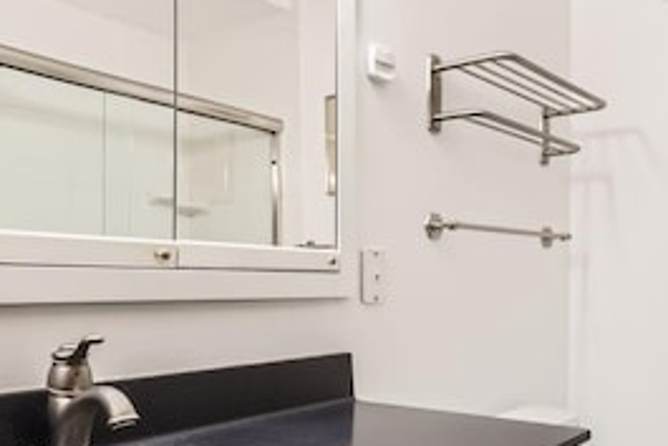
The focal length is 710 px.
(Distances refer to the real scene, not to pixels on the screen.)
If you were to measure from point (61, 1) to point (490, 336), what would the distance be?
1.18m

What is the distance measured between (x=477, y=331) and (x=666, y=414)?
67 cm

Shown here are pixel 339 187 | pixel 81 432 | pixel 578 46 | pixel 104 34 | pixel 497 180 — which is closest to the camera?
pixel 81 432

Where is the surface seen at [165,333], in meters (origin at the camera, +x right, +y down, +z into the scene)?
(-0.25, 0.18, 1.15)

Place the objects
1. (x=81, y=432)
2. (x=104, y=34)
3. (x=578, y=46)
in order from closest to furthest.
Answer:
1. (x=81, y=432)
2. (x=104, y=34)
3. (x=578, y=46)

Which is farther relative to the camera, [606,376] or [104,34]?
[606,376]

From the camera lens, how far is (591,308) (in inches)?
81.6

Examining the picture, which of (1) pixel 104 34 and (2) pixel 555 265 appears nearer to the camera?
(1) pixel 104 34

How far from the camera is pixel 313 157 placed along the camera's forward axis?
54.1 inches

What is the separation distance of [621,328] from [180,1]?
149 centimetres

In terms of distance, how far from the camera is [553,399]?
2.00m

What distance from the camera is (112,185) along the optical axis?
1.09 m

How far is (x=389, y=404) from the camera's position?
142 cm

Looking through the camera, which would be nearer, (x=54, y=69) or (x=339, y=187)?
(x=54, y=69)

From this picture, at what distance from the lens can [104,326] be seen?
1.08 m

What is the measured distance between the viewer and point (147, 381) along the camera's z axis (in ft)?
3.56

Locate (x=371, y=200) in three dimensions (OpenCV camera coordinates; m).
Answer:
(0.09, -0.04, 1.49)

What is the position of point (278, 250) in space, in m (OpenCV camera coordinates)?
(-0.09, 0.05, 1.29)

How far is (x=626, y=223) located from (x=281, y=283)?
1.21m

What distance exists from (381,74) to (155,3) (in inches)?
19.7

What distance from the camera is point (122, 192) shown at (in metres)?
1.10

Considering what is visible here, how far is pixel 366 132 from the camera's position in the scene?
59.1 inches

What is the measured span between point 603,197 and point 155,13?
4.70 ft
